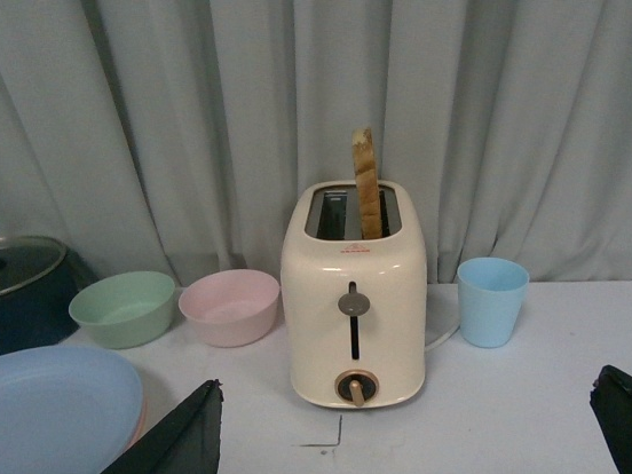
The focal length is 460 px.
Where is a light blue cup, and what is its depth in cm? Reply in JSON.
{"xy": [492, 300], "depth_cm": 47.6}
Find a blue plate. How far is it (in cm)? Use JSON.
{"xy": [62, 405], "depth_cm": 44.7}
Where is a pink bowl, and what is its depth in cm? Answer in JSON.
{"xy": [230, 306], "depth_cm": 59.9}
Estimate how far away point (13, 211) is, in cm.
57.8
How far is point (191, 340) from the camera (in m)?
0.548
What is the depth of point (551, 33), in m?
0.448
